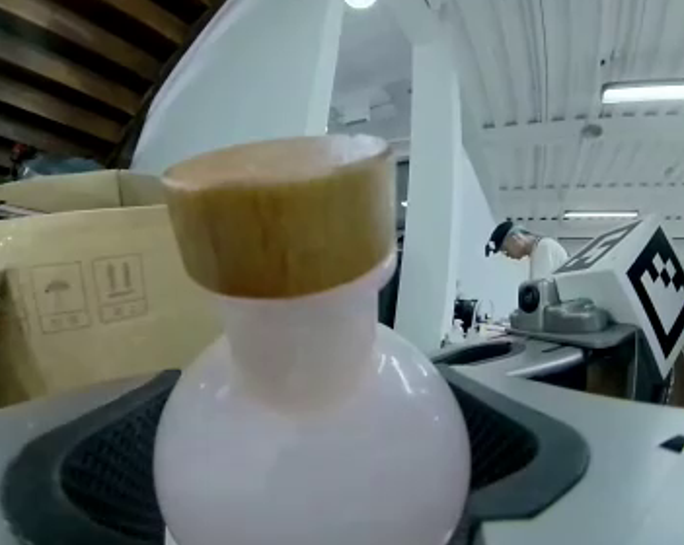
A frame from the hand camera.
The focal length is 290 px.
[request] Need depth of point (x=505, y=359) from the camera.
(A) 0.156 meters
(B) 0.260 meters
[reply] (A) 0.156 meters
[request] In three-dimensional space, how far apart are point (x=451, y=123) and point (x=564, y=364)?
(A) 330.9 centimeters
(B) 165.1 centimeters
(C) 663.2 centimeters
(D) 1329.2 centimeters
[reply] (B) 165.1 centimeters
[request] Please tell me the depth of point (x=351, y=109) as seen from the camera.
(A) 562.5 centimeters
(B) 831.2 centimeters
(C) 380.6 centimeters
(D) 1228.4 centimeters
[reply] (C) 380.6 centimeters
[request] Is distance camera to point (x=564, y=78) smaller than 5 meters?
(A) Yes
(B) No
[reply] (A) Yes
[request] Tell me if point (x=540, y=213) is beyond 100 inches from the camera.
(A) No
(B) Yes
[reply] (B) Yes
